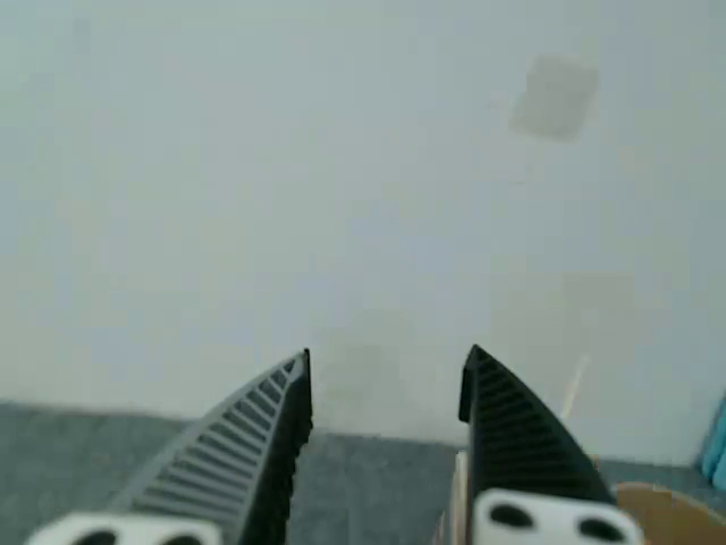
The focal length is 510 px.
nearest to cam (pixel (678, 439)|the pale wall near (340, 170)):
the pale wall near (340, 170)
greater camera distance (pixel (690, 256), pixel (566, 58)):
pixel (690, 256)
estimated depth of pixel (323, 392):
51.6 cm
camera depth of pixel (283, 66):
37.5 cm
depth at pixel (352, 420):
53.4 cm
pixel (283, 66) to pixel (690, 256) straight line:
40.0 cm
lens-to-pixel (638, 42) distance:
38.6 cm
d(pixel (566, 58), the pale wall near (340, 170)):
19.0 cm
